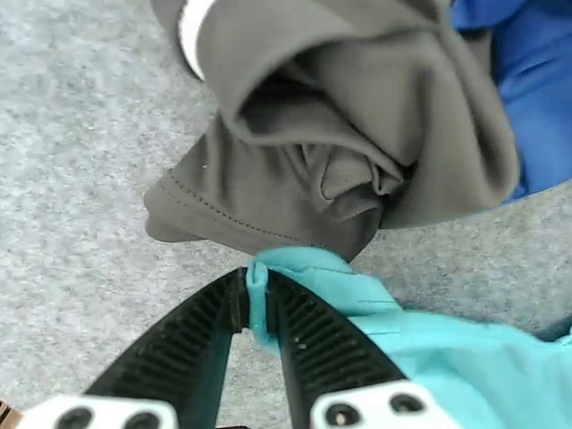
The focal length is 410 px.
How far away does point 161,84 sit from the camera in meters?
0.144

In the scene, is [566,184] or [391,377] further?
[566,184]

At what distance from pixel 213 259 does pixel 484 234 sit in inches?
4.69

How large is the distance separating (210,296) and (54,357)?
147 mm

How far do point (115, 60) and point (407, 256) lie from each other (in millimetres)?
141

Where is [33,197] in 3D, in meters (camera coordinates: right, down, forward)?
(-0.098, -0.006, 0.165)

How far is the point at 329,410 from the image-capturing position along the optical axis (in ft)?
0.237

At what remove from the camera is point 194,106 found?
14.8 cm

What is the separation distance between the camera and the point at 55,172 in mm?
160

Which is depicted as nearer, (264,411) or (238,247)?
(238,247)

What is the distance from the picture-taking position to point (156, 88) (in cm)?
14.5

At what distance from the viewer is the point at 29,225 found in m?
0.172

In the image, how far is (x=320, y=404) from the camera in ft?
0.239

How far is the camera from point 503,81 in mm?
121

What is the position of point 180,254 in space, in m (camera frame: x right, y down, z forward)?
(-0.042, 0.019, 0.180)

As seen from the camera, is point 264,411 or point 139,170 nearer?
point 139,170

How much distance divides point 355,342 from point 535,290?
0.144 metres
